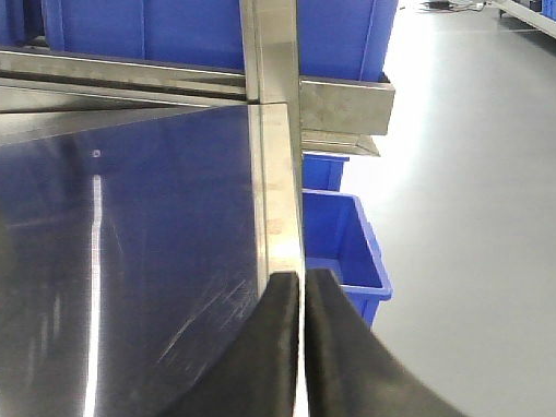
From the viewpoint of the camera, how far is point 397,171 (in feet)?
6.89

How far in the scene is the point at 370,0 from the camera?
667 mm

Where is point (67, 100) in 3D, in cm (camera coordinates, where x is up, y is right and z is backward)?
(12.9, -25.1, -65.1)

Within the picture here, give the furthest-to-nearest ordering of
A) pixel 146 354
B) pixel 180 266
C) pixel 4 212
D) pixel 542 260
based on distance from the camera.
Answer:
pixel 542 260 > pixel 4 212 > pixel 180 266 > pixel 146 354

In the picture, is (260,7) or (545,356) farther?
(545,356)

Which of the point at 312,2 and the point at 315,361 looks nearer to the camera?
the point at 315,361

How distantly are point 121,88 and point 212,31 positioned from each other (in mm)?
135

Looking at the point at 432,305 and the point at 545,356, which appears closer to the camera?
the point at 545,356

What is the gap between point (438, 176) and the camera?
6.739 feet

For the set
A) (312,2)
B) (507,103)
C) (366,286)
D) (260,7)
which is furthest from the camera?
(507,103)

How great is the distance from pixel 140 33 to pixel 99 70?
0.07 metres

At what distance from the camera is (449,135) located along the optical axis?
7.798 ft

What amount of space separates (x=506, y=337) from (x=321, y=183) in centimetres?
58.7

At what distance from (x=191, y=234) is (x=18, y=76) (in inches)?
15.83

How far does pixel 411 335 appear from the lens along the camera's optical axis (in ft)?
4.43

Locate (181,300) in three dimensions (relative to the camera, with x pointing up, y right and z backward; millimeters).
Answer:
(-58, -60, -345)

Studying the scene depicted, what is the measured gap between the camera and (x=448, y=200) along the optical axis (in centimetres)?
190.2

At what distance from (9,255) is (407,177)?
1805 mm

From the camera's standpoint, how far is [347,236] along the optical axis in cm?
121.5

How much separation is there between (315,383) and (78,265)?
31.8 centimetres

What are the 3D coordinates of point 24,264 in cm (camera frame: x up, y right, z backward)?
(-3.8, -17.3, -38.2)

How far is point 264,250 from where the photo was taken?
0.39 metres

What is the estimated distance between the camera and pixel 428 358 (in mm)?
1286
